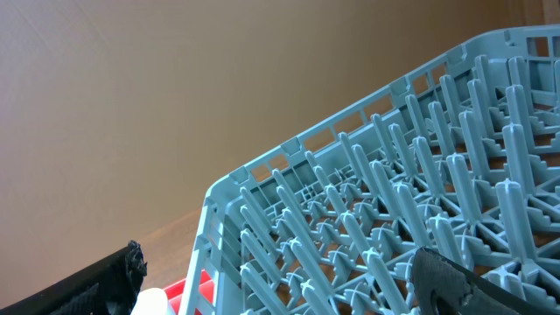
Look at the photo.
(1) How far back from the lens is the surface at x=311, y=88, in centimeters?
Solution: 59.9 cm
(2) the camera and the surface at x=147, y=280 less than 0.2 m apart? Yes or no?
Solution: no
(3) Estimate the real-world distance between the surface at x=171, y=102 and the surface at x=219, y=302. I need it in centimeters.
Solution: 42.6 cm
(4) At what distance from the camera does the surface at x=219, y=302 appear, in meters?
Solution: 0.290 m
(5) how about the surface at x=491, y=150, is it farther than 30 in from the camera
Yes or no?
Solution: no
